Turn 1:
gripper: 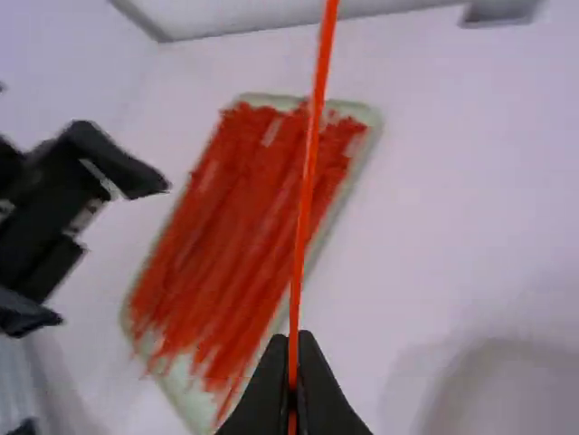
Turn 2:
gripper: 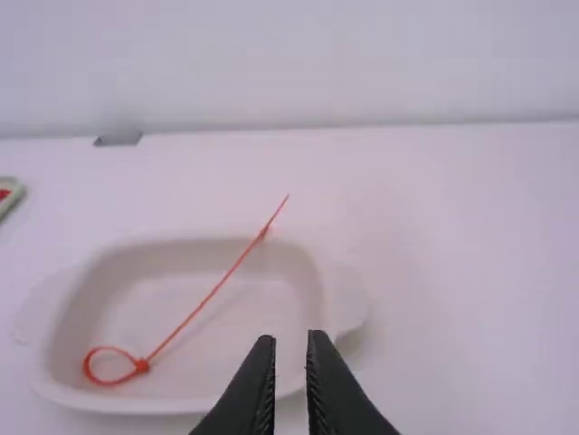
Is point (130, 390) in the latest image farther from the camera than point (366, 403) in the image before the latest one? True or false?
False

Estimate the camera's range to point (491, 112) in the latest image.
About 545 mm

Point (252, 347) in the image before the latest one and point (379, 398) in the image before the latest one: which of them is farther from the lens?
Point (252, 347) in the image before the latest one

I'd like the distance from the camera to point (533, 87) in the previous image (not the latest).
About 283 mm

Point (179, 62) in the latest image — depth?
About 491 mm

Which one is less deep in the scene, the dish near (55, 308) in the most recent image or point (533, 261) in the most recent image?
The dish near (55, 308) in the most recent image

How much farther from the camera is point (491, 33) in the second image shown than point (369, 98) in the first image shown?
91 mm

